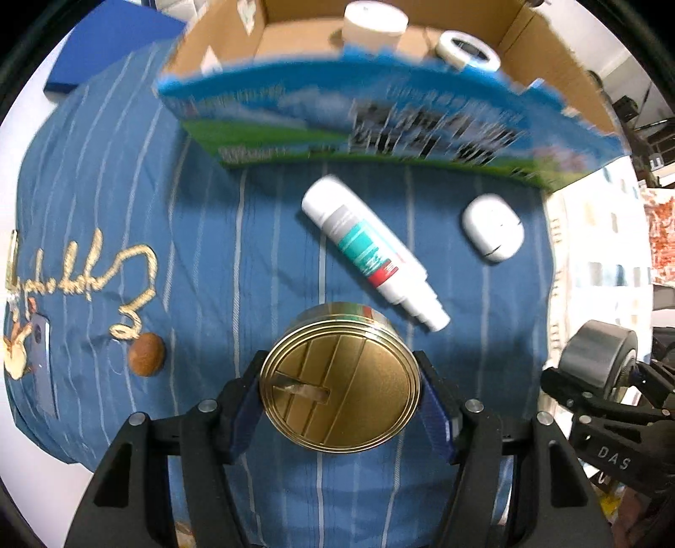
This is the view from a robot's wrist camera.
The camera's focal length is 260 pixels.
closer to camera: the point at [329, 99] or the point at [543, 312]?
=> The point at [329, 99].
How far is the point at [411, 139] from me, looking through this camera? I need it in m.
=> 0.160 meters.
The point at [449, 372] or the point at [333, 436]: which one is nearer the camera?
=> The point at [333, 436].
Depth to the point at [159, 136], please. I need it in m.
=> 0.184 meters.
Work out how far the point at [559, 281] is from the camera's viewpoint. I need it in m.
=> 0.208 meters.
